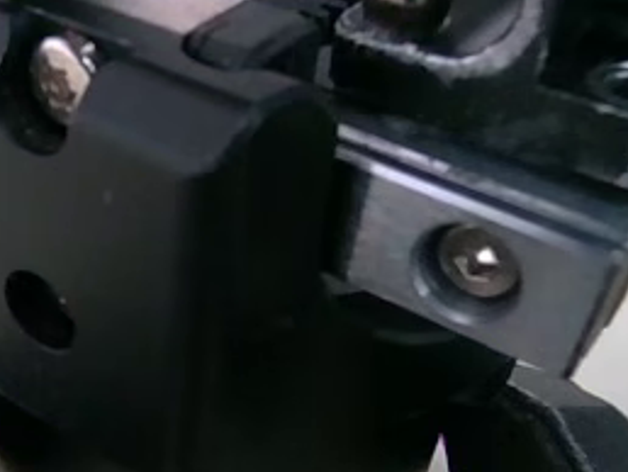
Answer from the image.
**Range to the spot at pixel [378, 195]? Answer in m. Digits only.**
0.059

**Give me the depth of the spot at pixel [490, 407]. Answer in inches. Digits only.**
3.3

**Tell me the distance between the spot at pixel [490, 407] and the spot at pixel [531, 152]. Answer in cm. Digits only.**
3.1

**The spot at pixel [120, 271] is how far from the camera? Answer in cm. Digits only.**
5.6

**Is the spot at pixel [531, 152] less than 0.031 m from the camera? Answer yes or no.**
no

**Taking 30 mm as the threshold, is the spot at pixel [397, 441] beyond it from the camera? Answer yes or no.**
yes

